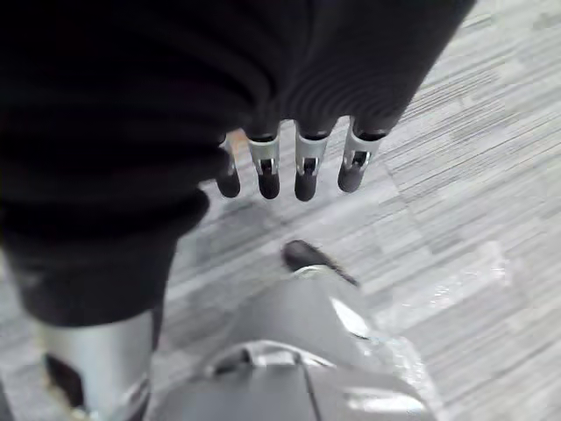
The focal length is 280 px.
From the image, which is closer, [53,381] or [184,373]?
[53,381]

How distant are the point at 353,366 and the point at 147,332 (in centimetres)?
14.3

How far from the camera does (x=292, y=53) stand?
6.5 cm

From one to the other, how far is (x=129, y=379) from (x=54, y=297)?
0.223ft

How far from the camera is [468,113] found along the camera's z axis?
0.631 m

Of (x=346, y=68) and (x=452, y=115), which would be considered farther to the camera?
(x=452, y=115)

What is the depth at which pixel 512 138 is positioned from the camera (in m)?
0.624

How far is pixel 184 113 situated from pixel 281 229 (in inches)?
21.25

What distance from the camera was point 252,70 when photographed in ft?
0.211

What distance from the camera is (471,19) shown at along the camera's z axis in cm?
65.6

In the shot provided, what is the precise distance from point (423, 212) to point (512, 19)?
1.763ft

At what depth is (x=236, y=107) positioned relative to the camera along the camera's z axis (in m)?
0.070

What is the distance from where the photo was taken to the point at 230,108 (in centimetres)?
6.9

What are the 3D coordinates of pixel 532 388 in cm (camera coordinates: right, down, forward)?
(55.4, 34.7, 56.9)

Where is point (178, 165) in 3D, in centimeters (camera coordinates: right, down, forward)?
(-2.1, -1.4, 6.6)

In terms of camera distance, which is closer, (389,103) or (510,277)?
(389,103)

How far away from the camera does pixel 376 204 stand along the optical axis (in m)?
0.601

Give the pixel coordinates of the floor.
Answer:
(473, 174)
